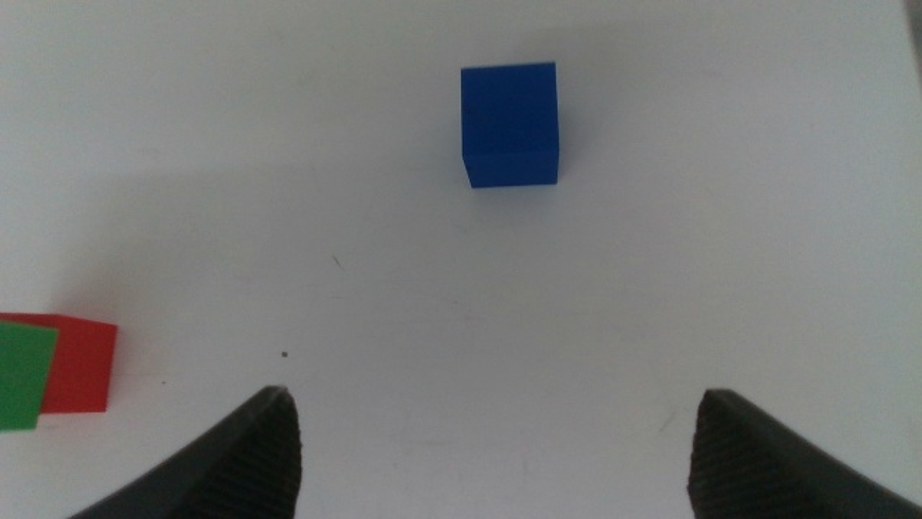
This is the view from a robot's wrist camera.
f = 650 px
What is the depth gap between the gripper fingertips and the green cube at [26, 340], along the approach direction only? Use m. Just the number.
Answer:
0.190
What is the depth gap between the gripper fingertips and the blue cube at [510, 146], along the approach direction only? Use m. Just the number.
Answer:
0.226
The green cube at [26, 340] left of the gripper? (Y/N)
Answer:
Y
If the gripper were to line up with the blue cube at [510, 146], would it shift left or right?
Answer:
right
